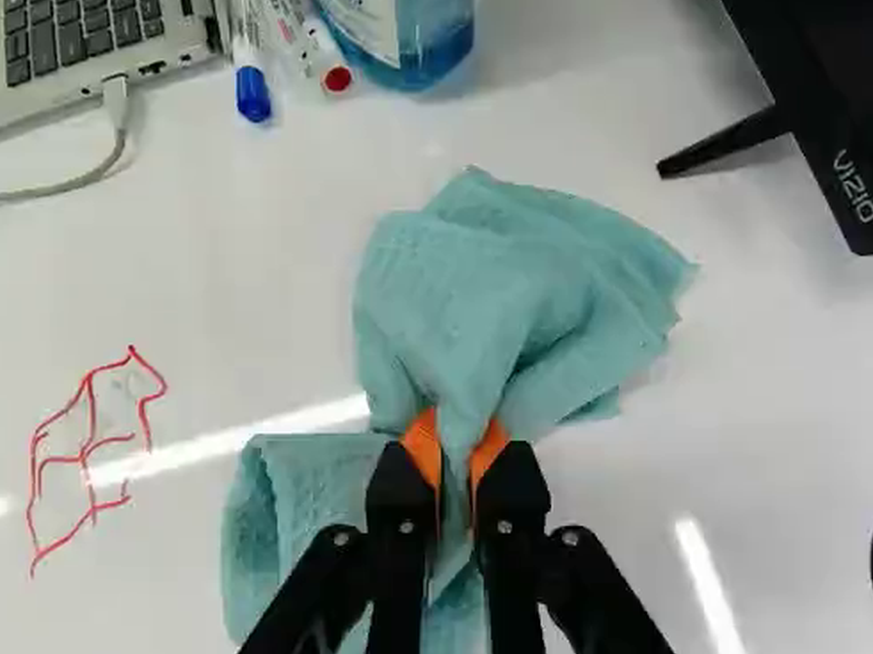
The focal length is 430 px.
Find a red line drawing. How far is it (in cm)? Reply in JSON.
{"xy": [88, 393], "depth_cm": 22.3}
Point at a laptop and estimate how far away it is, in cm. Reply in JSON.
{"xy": [13, 11], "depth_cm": 26.0}
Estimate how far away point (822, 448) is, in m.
0.21
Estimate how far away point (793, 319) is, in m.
0.22
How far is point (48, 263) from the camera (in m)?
0.24
